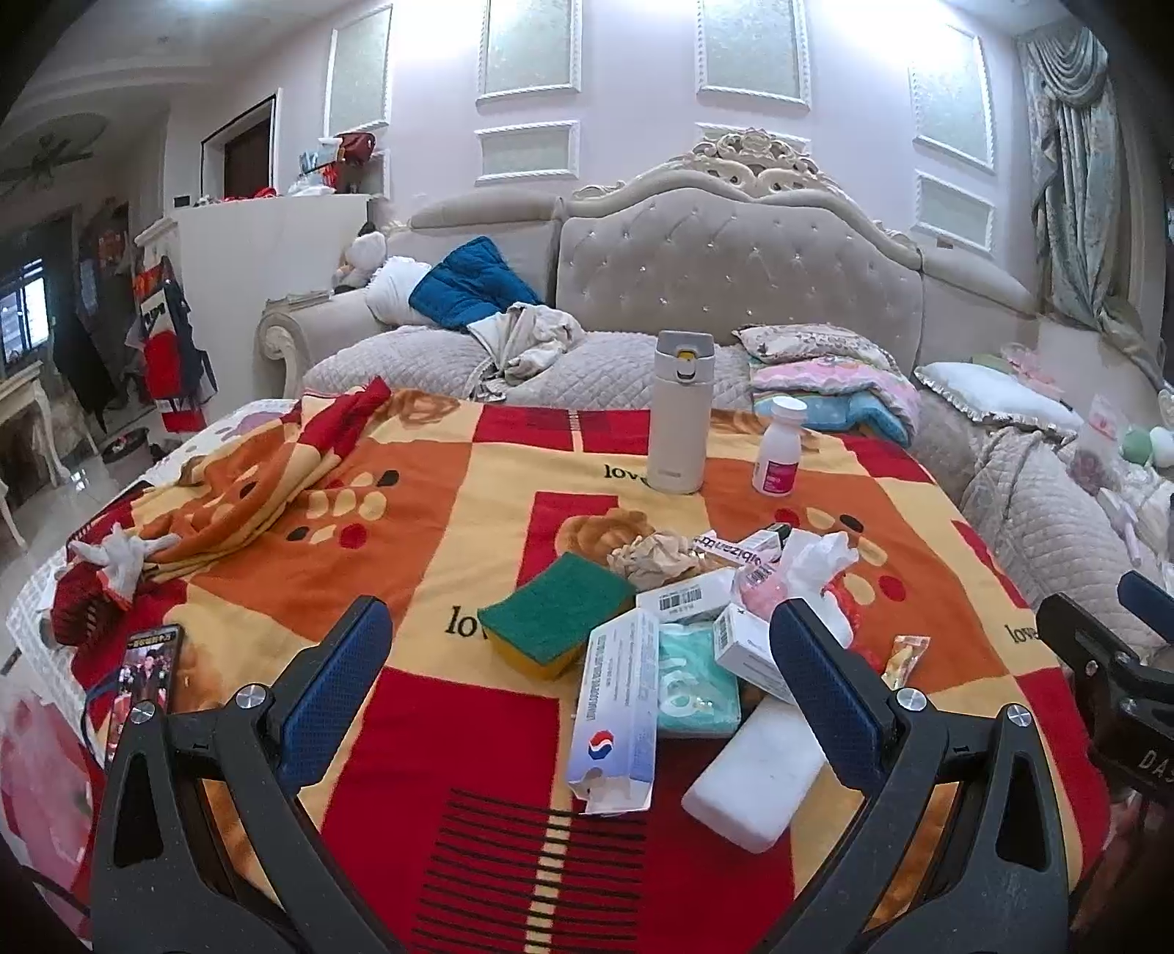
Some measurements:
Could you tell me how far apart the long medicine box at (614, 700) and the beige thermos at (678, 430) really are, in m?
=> Straight line: 0.29 m.
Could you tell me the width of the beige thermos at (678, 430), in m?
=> Around 0.06 m, I'd say.
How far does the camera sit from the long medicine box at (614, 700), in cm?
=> The depth is 23 cm.
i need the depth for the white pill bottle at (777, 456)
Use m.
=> I'd estimate 0.46 m.
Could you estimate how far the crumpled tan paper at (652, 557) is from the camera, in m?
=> The camera is 0.31 m from the crumpled tan paper at (652, 557).
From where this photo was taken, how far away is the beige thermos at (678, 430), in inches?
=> It's roughly 18 in from the lens.
